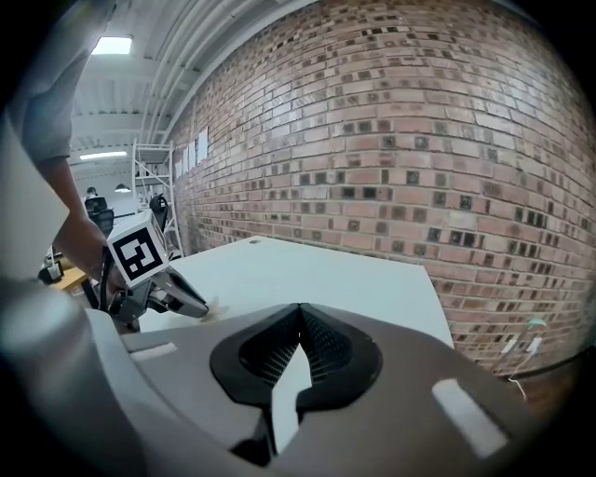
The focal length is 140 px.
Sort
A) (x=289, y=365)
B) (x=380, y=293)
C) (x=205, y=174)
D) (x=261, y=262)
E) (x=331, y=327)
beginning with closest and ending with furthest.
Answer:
(x=331, y=327) < (x=289, y=365) < (x=380, y=293) < (x=261, y=262) < (x=205, y=174)

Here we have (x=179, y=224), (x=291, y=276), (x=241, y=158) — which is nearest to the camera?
(x=291, y=276)

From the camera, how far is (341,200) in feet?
1.68

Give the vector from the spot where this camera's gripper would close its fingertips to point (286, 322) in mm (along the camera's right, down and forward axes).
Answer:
(-2, 7, -19)

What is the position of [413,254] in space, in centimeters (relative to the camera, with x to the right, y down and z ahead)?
(39.7, 6.6, 41.3)

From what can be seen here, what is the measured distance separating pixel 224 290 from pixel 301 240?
0.41 m

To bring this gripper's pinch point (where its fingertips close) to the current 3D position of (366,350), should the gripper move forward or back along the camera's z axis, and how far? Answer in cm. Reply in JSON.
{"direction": "back", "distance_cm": 5.8}

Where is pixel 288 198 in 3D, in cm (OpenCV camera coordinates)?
(-5.4, -17.2, 63.8)

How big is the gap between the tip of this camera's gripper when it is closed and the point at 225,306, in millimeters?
231

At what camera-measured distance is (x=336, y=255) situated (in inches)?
20.03

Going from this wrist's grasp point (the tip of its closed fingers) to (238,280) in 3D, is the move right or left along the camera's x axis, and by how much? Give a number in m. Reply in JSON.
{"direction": "left", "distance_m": 0.158}

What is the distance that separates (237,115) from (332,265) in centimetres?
103.6

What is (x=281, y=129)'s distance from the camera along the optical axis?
569 millimetres

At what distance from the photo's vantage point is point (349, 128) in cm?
42.6

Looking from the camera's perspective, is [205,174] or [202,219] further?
[202,219]

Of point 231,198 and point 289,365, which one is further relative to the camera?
point 231,198

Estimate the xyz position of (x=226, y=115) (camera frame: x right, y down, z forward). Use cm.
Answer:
(-52.3, -86.5, 75.0)

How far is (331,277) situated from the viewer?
37.2 cm

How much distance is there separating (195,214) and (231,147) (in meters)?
0.95

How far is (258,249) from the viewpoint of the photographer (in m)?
0.59

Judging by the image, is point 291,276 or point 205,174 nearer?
point 291,276

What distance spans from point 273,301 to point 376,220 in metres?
0.42

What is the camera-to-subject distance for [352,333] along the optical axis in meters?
0.06

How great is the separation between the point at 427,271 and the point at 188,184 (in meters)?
2.08

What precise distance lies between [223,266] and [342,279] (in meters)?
0.38

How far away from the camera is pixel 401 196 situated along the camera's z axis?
0.40m

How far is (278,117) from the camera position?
0.56m
